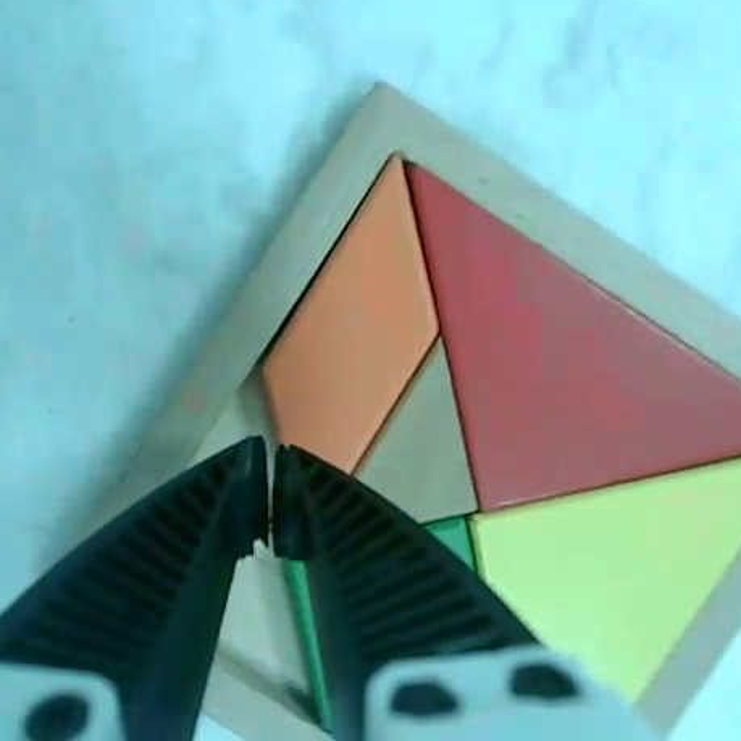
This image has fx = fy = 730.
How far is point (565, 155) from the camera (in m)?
0.142
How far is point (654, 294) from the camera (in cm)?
13.8
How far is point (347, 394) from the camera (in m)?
0.136
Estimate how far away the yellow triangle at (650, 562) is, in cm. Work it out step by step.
Real size: about 3.5 cm
Endpoints: (633, 482), (670, 653)
Size in pixels = sqrt((670 - 633)^2 + (653 - 482)^2) = 175 px
Depth = focal length * real size / size in pixels = 730 * 3.5 / 175 = 14.6 cm
